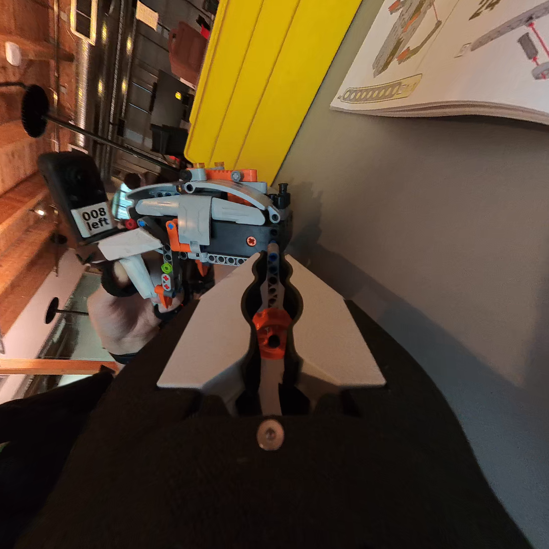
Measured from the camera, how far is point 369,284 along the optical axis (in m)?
0.129

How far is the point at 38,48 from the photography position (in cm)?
372.3

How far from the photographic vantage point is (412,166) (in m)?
0.122

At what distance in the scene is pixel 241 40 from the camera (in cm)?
18.6

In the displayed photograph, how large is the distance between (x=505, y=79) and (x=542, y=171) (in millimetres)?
33

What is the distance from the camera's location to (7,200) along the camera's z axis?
4279 mm

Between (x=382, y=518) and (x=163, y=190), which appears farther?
(x=163, y=190)

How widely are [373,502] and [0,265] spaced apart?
7.068 m

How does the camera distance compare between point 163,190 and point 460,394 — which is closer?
point 460,394

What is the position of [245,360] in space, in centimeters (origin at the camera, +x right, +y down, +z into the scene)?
(-0.9, 2.6, 7.1)

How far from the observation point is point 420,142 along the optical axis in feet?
0.397

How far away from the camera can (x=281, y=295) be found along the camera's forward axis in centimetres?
20.3

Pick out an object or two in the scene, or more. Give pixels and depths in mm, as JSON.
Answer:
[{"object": "thin grey holed beam", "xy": [271, 285], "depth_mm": 141}, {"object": "open instruction booklet", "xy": [445, 59], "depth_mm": 101}, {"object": "orange connector", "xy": [270, 326], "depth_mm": 128}]

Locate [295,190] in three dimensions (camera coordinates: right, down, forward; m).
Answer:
(0.021, -0.083, 0.228)

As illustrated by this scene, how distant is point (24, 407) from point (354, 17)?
0.542 m

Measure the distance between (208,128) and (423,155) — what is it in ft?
0.620

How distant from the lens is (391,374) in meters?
0.067

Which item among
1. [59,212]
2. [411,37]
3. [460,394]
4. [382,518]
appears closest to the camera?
[382,518]
